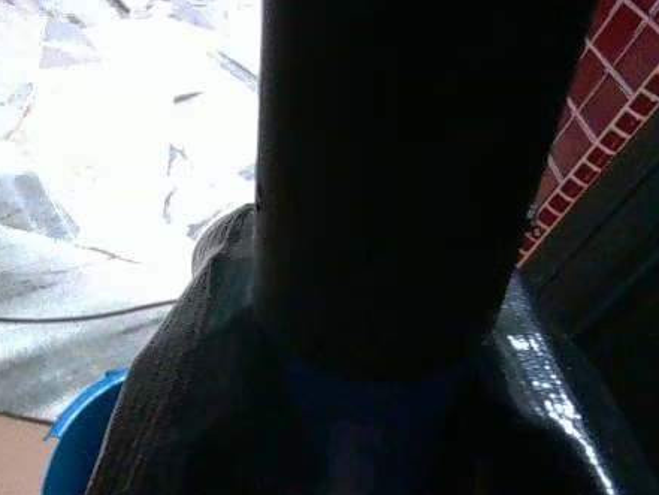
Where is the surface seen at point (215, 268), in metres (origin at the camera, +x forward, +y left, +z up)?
(0.067, 0.013, -0.002)

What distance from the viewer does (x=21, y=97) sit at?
123.8 cm

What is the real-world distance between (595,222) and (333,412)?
0.62 meters

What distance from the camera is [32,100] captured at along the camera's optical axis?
4.089 feet

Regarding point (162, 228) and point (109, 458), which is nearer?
point (109, 458)

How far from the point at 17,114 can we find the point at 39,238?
34.6 centimetres

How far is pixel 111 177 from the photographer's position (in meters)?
1.19

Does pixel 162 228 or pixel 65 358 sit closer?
pixel 65 358

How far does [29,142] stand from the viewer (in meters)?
1.16

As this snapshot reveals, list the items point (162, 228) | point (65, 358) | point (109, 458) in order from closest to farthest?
point (109, 458) < point (65, 358) < point (162, 228)

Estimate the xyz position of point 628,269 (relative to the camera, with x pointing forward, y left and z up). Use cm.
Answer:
(65.5, -31.2, -2.2)

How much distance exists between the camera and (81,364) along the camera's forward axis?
907 millimetres

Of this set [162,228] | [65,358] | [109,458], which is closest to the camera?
[109,458]

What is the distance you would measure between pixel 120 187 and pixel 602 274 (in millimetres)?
883

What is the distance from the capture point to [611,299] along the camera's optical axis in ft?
2.24

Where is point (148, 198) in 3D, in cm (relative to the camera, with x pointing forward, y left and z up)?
(118.4, 36.0, 9.9)

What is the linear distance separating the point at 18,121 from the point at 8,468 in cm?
70.9

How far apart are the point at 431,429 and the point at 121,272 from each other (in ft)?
3.44

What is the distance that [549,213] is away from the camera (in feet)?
2.15

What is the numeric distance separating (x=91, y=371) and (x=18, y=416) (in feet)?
0.38

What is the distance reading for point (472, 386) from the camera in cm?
6.3

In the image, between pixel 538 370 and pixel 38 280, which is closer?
pixel 538 370

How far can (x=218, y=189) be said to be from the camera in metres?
1.28
